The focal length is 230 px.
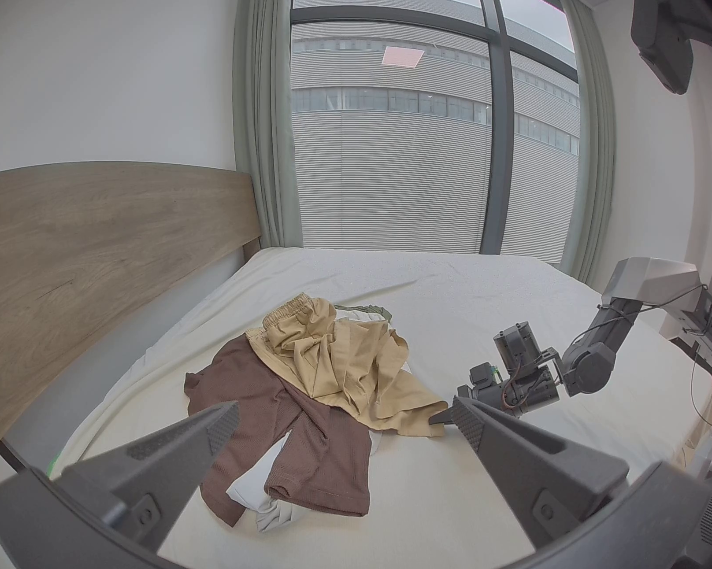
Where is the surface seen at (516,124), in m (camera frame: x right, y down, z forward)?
(1.123, -1.097, 1.197)

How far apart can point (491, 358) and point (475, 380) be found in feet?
0.730

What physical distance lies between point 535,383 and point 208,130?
1412 mm

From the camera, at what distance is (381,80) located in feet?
3.841

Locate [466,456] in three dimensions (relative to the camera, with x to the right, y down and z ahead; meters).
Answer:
(0.179, 0.267, 0.286)

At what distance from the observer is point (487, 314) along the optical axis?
0.695 m

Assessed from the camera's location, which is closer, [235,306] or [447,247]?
[235,306]

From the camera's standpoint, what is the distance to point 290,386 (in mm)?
360

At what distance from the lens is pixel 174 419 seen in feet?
0.944

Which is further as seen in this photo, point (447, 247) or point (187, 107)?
point (447, 247)

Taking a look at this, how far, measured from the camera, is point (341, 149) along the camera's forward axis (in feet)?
4.387

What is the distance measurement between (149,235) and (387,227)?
134.3cm

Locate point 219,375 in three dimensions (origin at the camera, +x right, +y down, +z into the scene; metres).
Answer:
(-0.243, 0.164, 0.348)

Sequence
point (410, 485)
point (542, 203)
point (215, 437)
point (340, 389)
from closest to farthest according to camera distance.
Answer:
point (215, 437), point (410, 485), point (340, 389), point (542, 203)

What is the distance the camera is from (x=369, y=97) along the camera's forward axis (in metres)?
1.217

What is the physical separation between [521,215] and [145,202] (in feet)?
6.767

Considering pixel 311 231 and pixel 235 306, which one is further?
pixel 311 231

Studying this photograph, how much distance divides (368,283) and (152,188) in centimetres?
80.8

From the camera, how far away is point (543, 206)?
1404mm

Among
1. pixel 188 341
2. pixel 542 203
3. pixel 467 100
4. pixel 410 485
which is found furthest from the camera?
pixel 542 203

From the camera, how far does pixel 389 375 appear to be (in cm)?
36.7

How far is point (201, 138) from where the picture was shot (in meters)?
0.792

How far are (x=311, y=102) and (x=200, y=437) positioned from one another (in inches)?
66.48
